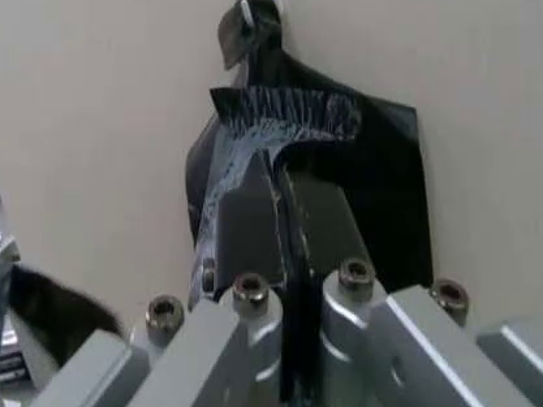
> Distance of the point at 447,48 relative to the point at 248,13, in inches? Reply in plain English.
Estimated: 7.4 inches.
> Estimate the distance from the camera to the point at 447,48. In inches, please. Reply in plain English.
Estimated at 16.1 inches.
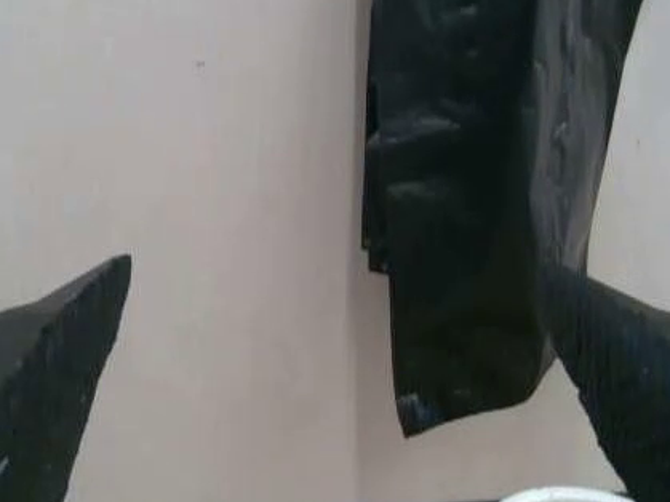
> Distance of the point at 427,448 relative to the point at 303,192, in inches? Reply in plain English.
Estimated: 12.6 inches.
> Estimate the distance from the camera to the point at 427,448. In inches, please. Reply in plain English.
Estimated at 27.4 inches.
